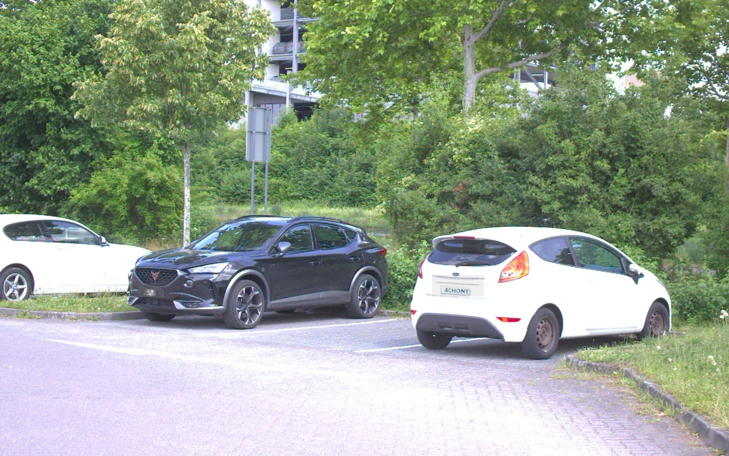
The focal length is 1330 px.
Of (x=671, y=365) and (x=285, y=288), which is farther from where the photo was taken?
(x=285, y=288)

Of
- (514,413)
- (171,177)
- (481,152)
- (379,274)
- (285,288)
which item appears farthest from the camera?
(171,177)

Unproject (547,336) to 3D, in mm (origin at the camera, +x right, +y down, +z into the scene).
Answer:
(1994, 1182, 14494)

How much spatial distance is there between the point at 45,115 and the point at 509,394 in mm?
23197

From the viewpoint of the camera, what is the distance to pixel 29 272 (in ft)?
67.7

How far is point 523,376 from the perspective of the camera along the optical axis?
13045 millimetres

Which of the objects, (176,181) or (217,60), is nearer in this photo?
(217,60)

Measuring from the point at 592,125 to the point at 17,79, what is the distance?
14.9m

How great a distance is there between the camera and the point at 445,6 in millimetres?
34150

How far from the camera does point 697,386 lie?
1099cm

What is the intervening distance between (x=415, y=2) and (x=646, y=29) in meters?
6.47

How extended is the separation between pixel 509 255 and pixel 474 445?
567 cm

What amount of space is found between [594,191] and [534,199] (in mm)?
1230

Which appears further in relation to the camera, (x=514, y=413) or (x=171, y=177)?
(x=171, y=177)

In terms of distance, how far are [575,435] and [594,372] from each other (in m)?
3.74

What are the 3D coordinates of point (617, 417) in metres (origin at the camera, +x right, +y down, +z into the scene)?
(1.99, 1.47, 10.42)

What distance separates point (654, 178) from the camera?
23799 millimetres

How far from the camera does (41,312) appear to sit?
18431 millimetres

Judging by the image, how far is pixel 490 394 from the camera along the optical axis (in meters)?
11.7

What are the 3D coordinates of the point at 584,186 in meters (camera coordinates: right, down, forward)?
(3.97, -0.74, 23.89)

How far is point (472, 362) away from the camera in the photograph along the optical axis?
553 inches

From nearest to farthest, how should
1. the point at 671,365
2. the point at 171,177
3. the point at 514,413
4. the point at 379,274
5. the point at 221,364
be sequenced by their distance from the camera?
the point at 514,413
the point at 671,365
the point at 221,364
the point at 379,274
the point at 171,177

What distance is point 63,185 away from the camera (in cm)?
3223
